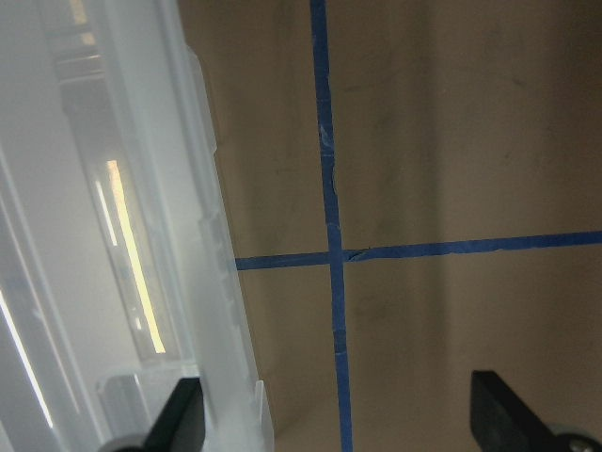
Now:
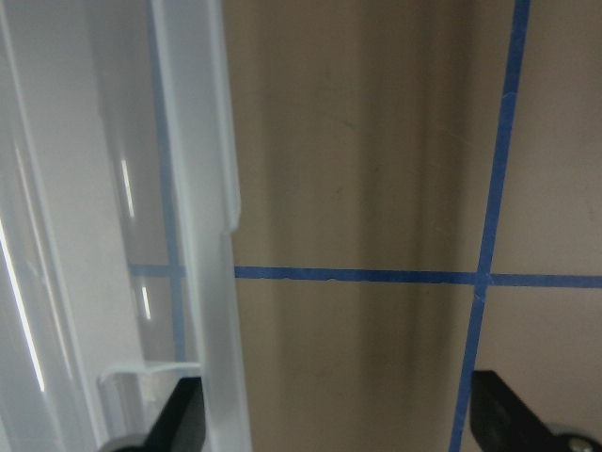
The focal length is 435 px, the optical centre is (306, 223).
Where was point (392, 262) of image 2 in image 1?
[562, 225]
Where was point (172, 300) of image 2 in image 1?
[331, 288]
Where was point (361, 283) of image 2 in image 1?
[529, 251]
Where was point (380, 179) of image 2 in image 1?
[550, 138]
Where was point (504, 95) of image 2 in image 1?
out of view
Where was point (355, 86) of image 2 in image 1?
[525, 41]
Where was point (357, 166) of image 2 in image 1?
[527, 126]
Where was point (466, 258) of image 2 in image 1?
out of view
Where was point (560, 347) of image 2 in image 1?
out of view
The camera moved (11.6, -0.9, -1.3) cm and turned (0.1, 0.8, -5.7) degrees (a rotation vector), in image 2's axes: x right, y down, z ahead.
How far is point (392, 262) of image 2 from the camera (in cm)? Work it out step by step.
Same point in image 1: (562, 225)
Lens distortion: small
Corrected for the turn = (562, 225) rotated by (-0.1, -0.8, 5.7) degrees = (552, 251)
Shift in x = 552 - 392 = 160 px
Pixels from centre = 552 - 306 = 246 px
Depth = (focal length * move right - pixels from centre * move ahead) / shift = (435 * 11.6 - 246 * (-1.3)) / 160 = (5046 - (-319.8)) / 160 = 5365.8 / 160 = 33.5 cm
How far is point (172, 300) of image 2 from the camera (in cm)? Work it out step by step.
Same point in image 1: (331, 288)
Lens distortion: small
Corrected for the turn = (331, 288) rotated by (-0.1, -0.8, 5.7) degrees = (318, 291)
Shift in x = 318 - 172 = 146 px
Pixels from centre = 318 - 306 = 12 px
Depth = (focal length * move right - pixels from centre * move ahead) / shift = (435 * 11.6 - 12 * (-1.3)) / 146 = (5046 - (-15.6)) / 146 = 5061.6 / 146 = 34.7 cm
